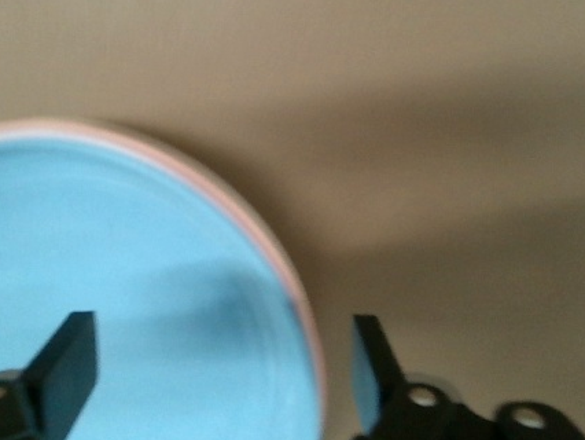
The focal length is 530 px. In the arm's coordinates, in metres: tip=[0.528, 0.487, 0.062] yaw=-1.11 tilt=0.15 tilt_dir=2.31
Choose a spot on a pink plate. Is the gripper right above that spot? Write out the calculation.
Pink plate: at (257, 224)
Spot straight below the gripper: (248, 282)
Error right in the image ≈ 0.003 m
Error up in the image ≈ 0.022 m
Image right, in the arm's axes = (cos(yaw), sin(yaw)) = (cos(-1.11), sin(-1.11)) = (0.445, -0.896)
Image up, in the arm's axes = (-sin(yaw), cos(yaw)) = (0.896, 0.445)
Move = error right × image right + error up × image up = 0.003 × (0.445, -0.896) + 0.022 × (0.896, 0.445) = (0.021, 0.007) m
Target = tip + move = (0.528, 0.487) + (0.021, 0.007) = (0.549, 0.494) m
Distance to move = √(0.021² + 0.007²) = 0.022 m
Lined up (within 0.02 m)? 0.022 ≥ 0.02, so no
